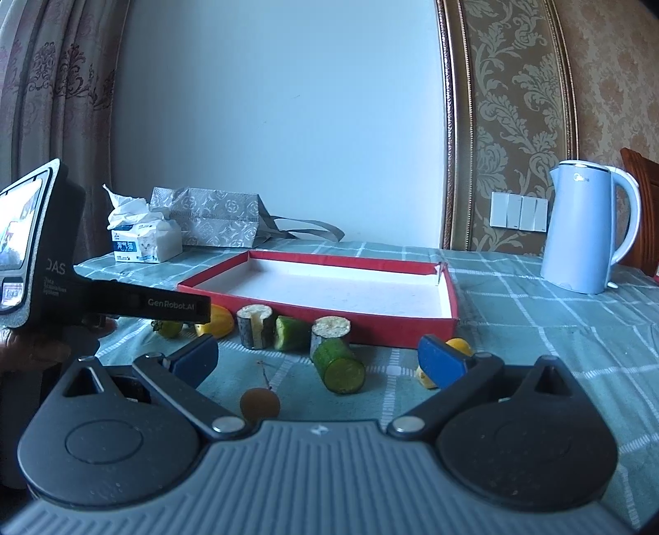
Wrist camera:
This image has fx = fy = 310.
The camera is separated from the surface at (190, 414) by 5.9 cm.
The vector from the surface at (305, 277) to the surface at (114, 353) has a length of 29.5 cm.
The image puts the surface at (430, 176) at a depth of 77.2 cm.
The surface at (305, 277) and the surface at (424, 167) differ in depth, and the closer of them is the surface at (305, 277).
